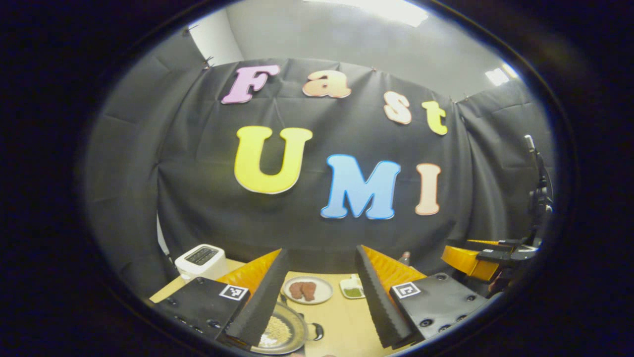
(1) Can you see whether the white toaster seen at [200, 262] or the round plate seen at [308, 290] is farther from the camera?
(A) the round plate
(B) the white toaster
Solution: A
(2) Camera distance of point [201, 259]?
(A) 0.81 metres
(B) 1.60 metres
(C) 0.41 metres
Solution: C
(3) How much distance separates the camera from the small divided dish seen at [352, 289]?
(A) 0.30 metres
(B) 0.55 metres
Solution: B
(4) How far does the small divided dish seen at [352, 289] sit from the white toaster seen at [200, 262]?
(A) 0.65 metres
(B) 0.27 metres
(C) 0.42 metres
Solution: A
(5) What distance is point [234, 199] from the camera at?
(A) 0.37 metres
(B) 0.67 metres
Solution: B
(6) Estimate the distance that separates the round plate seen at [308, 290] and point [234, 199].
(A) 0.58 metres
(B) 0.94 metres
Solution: A
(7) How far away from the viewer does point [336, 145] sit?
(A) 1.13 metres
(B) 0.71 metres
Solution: B
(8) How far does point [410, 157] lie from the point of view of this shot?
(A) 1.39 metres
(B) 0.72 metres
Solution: B
